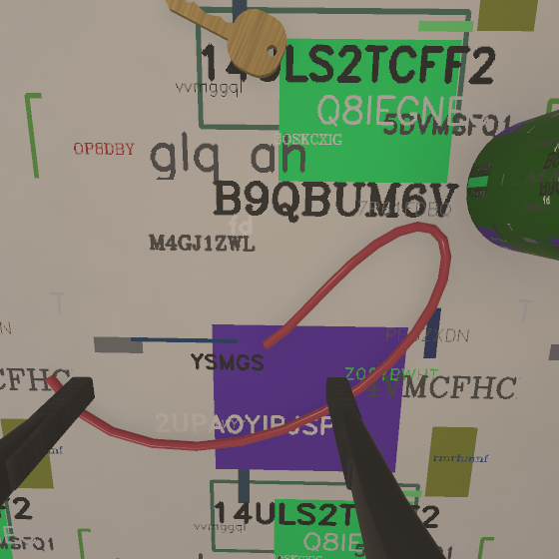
Query: I want to know how far the key at x=242, y=36 is from the camera. Tell me briefly.
Result: It's roughly 14.3 centimeters from the lens.
Query: How far apart, point to point, are the key at x=242, y=36 and the surface at x=395, y=290? Tell me briefly.
Result: approx 12.2 centimeters
Query: How far is the surface at x=52, y=488 from me, looking through this camera? Tell me briefly.
Result: Its depth is about 19.1 centimeters.
Query: camera to the surface at x=297, y=512 distance pls
Tell me briefly.
Result: Around 19.2 centimeters.
Query: What's the 3D distance the surface at x=368, y=280 to the surface at x=217, y=115? Tell me briefly.
Result: Looks like 9.6 centimeters.
Query: Which is nearest the camera out of the surface at x=162, y=19 and the surface at x=540, y=179? Tell me briefly.
Result: It looks like the surface at x=540, y=179 is nearer.
Query: how far the surface at x=162, y=19 from the surface at x=52, y=488
Tell me briefly.
Result: Looks like 22.7 centimeters.
